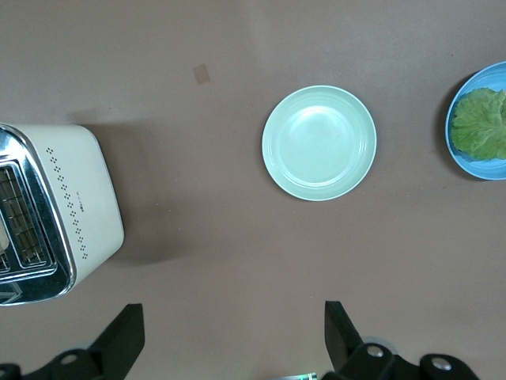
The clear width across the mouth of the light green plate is 184 millimetres.
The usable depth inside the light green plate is 12 millimetres.
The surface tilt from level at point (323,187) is 13°.
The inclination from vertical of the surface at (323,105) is 80°.
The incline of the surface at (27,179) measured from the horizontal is 2°.
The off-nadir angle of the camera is 11°.
